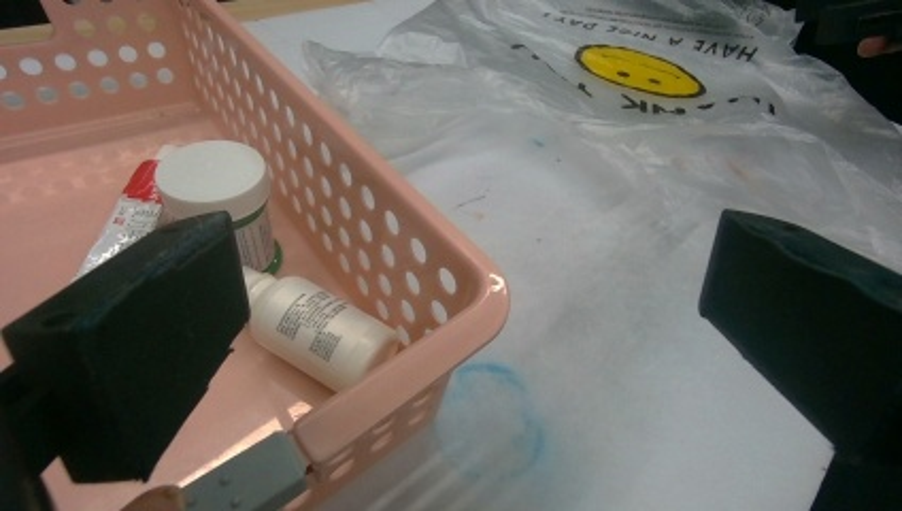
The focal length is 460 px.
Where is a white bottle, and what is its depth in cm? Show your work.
Pixel: (318, 331)
Edges: (292, 363), (330, 294)
Span in the image = sqrt((330 - 292)^2 + (363 - 294)^2) = 79 px
Real span: about 2.9 cm
Depth = focal length * real span / span in the image = 460 * 2.9 / 79 = 16.9 cm
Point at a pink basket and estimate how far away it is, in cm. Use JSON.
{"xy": [426, 267], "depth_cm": 14.8}
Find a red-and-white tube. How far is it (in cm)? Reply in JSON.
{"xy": [122, 220], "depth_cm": 20.4}
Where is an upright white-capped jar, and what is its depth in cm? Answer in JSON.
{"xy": [218, 190], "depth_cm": 17.3}
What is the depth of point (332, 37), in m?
0.397
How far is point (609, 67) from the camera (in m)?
0.427
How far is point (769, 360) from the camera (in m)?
0.070
